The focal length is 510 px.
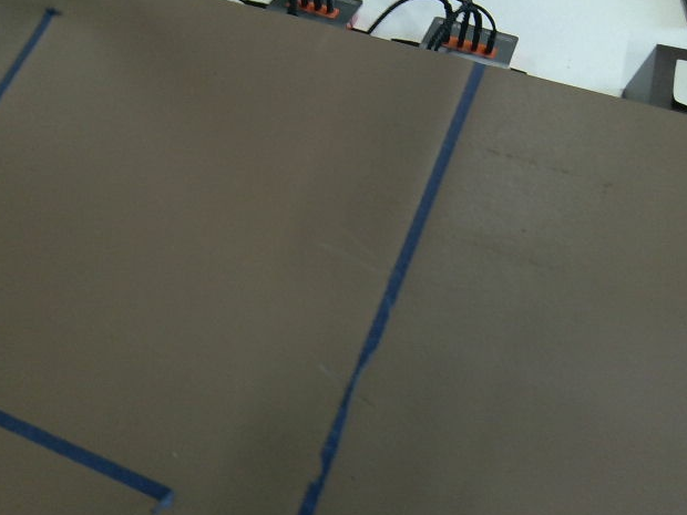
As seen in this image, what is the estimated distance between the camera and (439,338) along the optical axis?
1.185 ft

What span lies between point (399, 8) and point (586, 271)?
34.6cm

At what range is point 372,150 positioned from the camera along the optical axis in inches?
15.96

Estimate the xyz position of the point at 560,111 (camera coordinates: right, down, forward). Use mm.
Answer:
(171, -116, 404)

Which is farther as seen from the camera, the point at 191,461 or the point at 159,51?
the point at 159,51

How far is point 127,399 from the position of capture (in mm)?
363

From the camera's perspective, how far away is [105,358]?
1.223ft

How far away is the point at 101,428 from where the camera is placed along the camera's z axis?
0.359 m

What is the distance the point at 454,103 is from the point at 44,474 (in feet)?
1.336

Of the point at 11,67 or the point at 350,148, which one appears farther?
the point at 11,67

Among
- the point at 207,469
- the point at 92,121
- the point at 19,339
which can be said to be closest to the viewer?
the point at 207,469

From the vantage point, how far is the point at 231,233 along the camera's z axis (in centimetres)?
39.4

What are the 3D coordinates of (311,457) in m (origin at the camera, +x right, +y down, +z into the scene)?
(-0.021, 0.134, 0.345)

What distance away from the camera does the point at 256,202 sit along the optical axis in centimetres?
40.0

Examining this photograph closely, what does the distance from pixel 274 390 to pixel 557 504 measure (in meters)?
0.199

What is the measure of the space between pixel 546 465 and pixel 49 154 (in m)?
0.446

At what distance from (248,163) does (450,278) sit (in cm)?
18.2

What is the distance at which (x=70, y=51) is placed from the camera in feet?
1.482

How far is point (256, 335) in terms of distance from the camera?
14.58 inches

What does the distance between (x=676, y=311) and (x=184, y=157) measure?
1.260 feet

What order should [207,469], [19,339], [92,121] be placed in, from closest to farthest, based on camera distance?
[207,469] → [19,339] → [92,121]

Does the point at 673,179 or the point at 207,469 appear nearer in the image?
the point at 207,469

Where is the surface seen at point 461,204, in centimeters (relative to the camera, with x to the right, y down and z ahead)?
(8.9, -4.0, 38.8)
